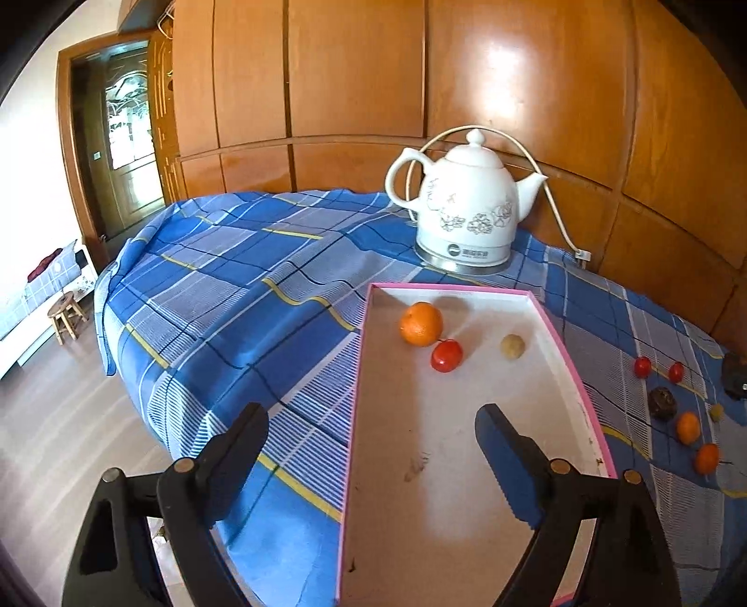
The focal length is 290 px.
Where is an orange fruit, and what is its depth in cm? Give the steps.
Position in the image: (421, 323)
Endpoints: (411, 344), (431, 304)
Size in the image = √((431 − 411)² + (344 − 304)²) = 45 px
Real size ≈ 4.1 cm
Distance = focal length × real size ÷ size in the image = 290 × 4.1 ÷ 45 = 26.4 cm
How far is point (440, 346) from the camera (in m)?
0.243
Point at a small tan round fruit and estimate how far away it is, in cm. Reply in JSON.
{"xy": [512, 344], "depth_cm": 25.2}
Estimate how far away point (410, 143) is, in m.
0.509
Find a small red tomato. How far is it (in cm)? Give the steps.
Position in the image: (447, 355)
Endpoints: (434, 368), (459, 343)
Size in the image = √((459 − 434)² + (368 − 343)²) = 35 px
Real size ≈ 3.1 cm
Distance = focal length × real size ÷ size in the image = 290 × 3.1 ÷ 35 = 25.7 cm
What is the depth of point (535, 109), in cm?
33.1
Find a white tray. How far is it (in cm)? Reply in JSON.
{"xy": [432, 532], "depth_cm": 14.5}
